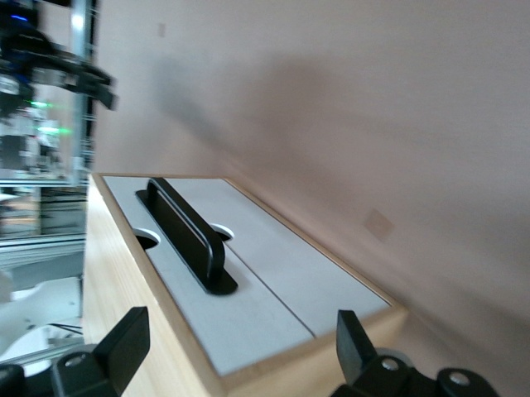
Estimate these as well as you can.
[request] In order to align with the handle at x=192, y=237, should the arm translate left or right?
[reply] left
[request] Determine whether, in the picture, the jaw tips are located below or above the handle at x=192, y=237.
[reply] below
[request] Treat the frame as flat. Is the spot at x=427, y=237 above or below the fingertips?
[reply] above
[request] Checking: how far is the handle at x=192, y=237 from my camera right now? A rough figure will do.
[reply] approximately 0.30 meters
